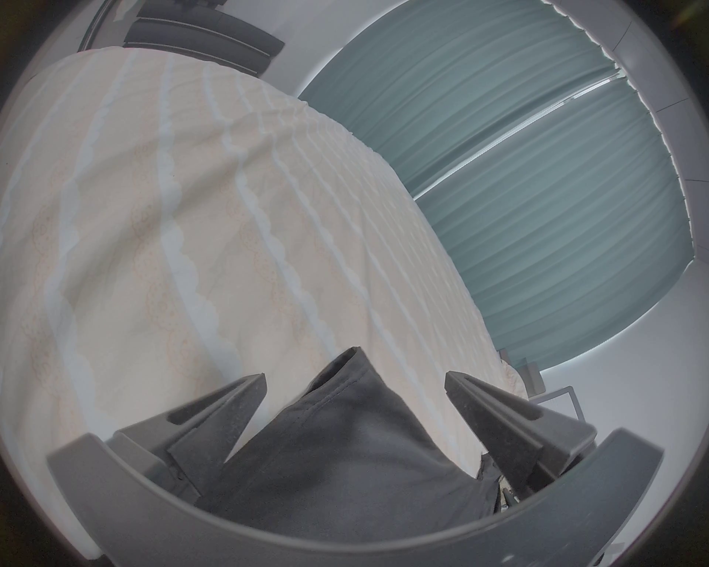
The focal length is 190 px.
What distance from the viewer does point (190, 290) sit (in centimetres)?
9.1

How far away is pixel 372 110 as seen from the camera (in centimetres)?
116.0

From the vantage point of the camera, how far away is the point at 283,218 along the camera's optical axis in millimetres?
176

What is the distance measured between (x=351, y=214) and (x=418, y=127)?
52.77 inches

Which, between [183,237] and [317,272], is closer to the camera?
[183,237]

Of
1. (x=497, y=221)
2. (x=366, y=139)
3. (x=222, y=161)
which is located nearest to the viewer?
(x=222, y=161)

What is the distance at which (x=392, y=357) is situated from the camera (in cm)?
20.5

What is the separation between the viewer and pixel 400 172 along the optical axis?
1263 millimetres

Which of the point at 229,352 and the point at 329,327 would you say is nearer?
the point at 229,352

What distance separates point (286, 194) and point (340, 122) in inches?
66.08

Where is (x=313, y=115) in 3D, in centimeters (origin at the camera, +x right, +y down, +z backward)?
(-11.7, -48.5, -43.9)

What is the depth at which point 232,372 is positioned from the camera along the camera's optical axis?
3.56 inches

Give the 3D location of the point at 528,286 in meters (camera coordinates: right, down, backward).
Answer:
(1.263, 0.024, -1.095)

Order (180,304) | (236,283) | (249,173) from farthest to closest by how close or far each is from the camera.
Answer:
(249,173), (236,283), (180,304)

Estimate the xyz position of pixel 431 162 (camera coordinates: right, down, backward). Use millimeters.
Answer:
(533, -839, -1142)

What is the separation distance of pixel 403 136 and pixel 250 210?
4.856 feet

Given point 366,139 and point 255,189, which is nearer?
point 255,189

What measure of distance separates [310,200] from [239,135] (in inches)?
4.82

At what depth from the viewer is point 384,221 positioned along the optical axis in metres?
0.405

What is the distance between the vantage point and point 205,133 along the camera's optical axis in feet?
0.442

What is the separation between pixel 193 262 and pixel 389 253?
0.957ft

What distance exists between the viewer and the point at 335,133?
0.501 metres

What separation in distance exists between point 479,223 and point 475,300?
22.57 inches
